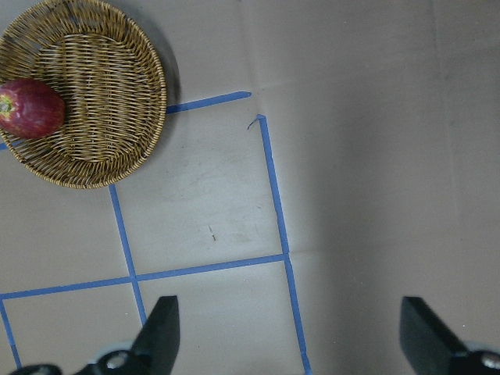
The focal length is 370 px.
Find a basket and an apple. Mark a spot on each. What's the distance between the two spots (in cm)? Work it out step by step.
Basket: pixel (80, 46), depth ~ 49.7 cm
Apple: pixel (32, 108), depth ~ 45.7 cm
Gap in the image plane ~ 10.3 cm
Depth gap = 49.7 - 45.7 = 4.0 cm
Distance = sqrt(gap in the image plane**2 + depth gap**2) = sqrt(10.3**2 + 4.0**2) = 11.0 cm
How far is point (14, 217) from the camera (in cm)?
56.0
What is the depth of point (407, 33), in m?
0.459
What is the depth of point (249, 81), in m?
0.490
